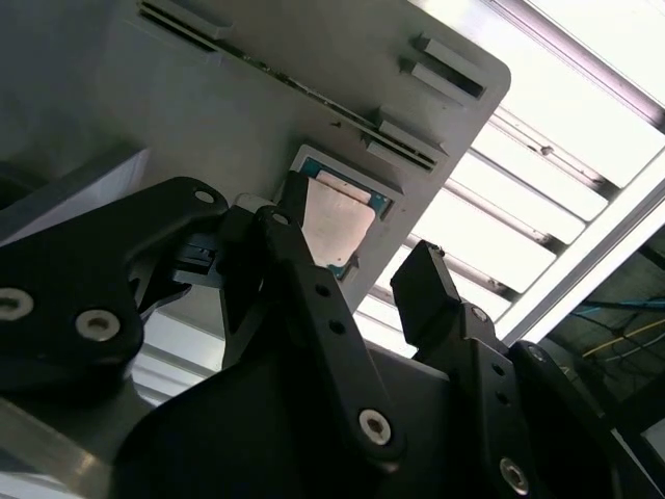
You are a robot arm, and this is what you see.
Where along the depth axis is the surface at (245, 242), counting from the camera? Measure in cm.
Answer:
11.4 cm
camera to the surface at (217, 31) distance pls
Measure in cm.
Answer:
16.1 cm
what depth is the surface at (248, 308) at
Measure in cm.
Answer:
10.7 cm
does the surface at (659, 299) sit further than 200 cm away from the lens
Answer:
nope
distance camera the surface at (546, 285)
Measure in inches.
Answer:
9.9 in
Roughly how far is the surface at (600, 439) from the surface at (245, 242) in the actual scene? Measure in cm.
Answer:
9.6 cm
